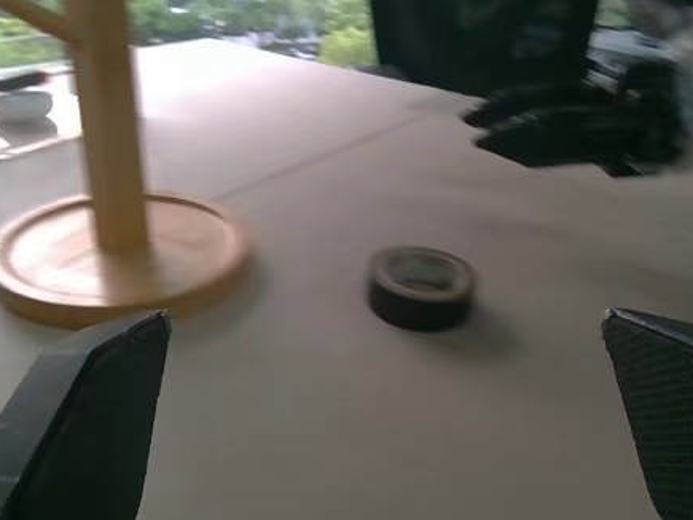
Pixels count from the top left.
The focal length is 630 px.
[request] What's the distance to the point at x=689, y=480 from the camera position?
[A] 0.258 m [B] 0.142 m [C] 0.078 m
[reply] C
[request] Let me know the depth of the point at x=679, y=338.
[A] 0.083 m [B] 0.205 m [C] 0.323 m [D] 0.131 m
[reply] A
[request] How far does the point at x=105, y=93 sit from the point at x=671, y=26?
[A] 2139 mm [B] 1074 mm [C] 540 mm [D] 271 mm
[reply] D
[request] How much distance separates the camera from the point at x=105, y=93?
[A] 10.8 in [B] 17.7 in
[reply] A
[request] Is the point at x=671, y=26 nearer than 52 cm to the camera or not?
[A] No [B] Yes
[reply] B
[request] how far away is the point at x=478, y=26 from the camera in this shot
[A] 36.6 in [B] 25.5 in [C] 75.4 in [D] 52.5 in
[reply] A
